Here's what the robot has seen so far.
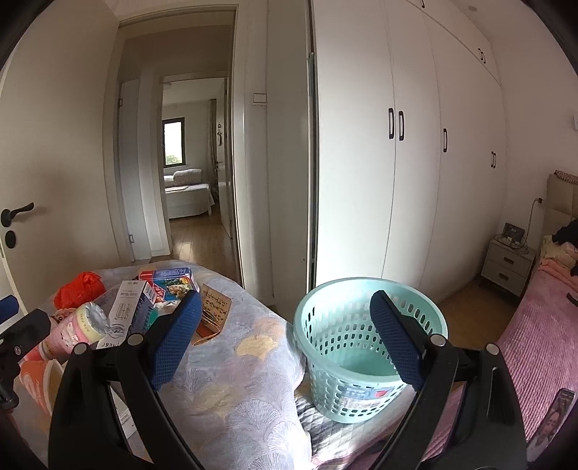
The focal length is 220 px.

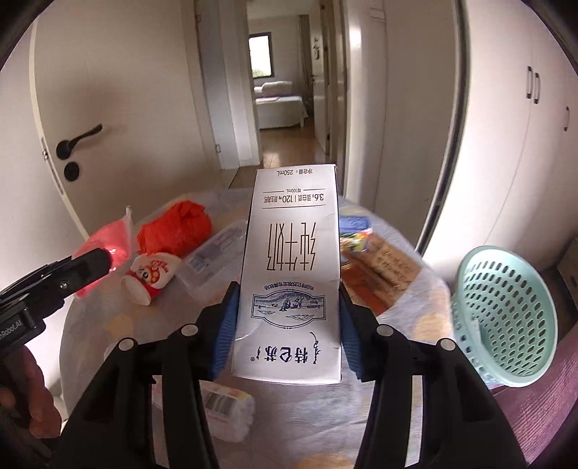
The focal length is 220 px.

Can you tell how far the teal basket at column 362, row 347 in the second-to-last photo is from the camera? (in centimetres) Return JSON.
{"value_cm": 47.3}
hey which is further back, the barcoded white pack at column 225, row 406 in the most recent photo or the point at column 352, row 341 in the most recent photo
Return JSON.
{"value": "barcoded white pack at column 225, row 406 in the most recent photo"}
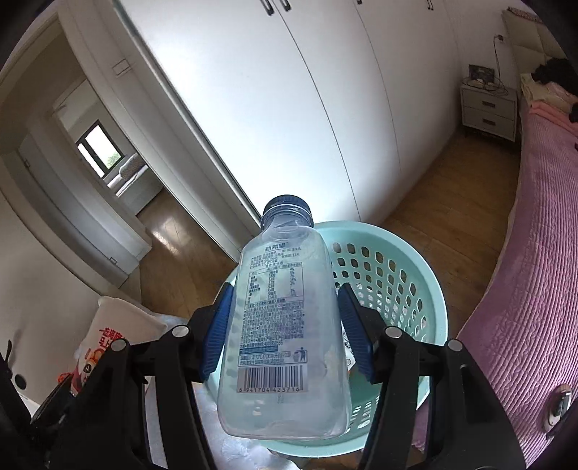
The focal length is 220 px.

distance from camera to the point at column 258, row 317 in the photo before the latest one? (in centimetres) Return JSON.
{"value_cm": 10.7}
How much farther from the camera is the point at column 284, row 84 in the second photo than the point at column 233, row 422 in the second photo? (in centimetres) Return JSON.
{"value_cm": 366.7}
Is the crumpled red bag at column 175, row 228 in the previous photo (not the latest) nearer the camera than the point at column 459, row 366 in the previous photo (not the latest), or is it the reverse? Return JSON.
{"value": "point at column 459, row 366 in the previous photo (not the latest)"}
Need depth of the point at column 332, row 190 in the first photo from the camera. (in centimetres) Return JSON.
{"value_cm": 70.4}
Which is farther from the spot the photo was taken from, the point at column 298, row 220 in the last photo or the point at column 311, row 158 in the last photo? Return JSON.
{"value": "point at column 311, row 158 in the last photo"}
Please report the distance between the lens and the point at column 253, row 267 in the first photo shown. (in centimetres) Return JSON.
{"value_cm": 135.4}
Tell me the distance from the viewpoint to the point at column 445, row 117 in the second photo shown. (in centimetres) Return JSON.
{"value_cm": 44.9}
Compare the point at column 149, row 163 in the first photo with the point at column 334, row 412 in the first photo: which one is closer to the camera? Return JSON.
{"value": "point at column 334, row 412 in the first photo"}
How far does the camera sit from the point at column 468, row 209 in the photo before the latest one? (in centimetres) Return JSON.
{"value_cm": 57.0}
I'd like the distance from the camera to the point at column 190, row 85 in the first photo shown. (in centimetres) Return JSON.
{"value_cm": 295.2}
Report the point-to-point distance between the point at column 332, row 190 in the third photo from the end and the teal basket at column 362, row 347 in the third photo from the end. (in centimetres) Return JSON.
{"value_cm": 47.8}
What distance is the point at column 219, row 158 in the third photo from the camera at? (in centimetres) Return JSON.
{"value_cm": 53.1}
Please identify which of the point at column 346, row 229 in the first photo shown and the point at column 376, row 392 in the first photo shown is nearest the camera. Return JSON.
{"value": "point at column 376, row 392 in the first photo shown"}
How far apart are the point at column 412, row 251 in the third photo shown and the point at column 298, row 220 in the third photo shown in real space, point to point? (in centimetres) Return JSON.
{"value_cm": 13.2}
